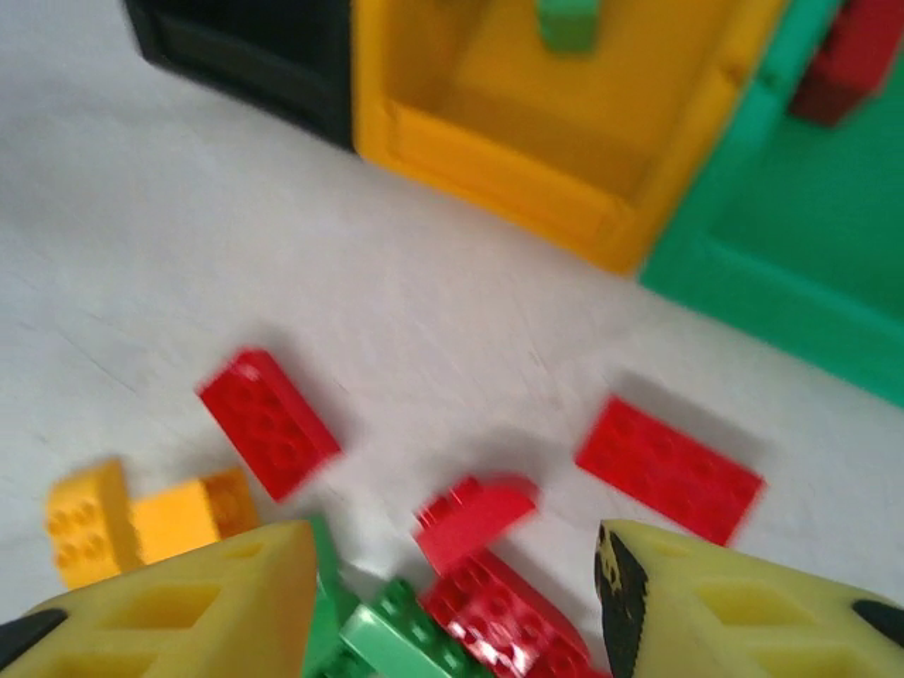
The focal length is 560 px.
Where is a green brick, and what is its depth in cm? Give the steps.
Pixel: (569, 21)
Edges: (540, 26), (598, 26)
Apparent span = 598 − 540 = 58 px
Actual span ≈ 2.3 cm
Depth = focal length × actual span / apparent span = 560 × 2.3 / 58 = 22.2 cm
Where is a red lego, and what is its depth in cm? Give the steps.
Pixel: (274, 430)
Edges: (225, 367), (308, 475)
Apparent span = √((308 − 225)² + (475 − 367)²) = 136 px
Actual span ≈ 6.1 cm
Depth = focal length × actual span / apparent span = 560 × 6.1 / 136 = 25.1 cm
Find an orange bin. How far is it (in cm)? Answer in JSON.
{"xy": [582, 147], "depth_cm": 23.7}
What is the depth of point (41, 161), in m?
0.301
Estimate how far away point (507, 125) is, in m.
0.244
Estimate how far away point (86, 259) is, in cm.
29.2
